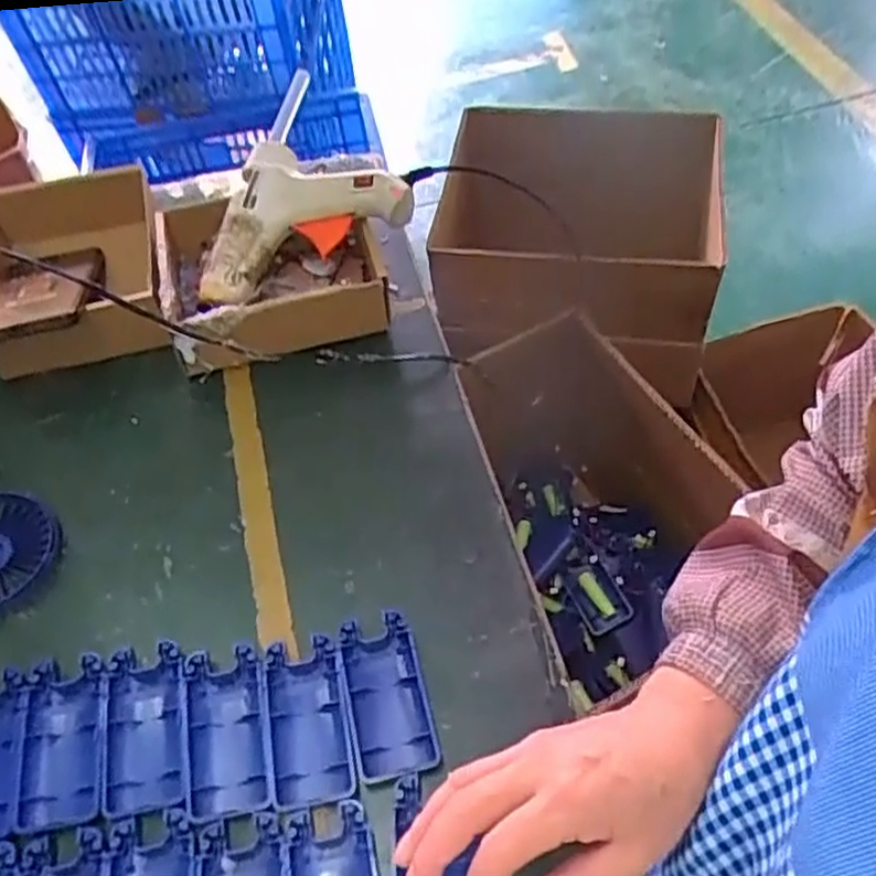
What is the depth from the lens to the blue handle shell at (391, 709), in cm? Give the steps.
Opposite edges: (353, 622), (393, 780)
True size across the line of sight ≈ 9.5 cm
Size in the image = √((393 − 353)² + (780 − 622)²) = 163 px
Focal length ≈ 800 px
Depth = focal length × true size / size in the image = 800 × 9.5 / 163 = 46.6 cm
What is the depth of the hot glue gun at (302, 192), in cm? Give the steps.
Opposite edges: (309, 82), (200, 277)
True size across the line of sight ≈ 17.6 cm
Size in the image = √((309 − 200)² + (277 − 82)²) = 223 px
Depth = focal length × true size / size in the image = 800 × 17.6 / 223 = 63.1 cm
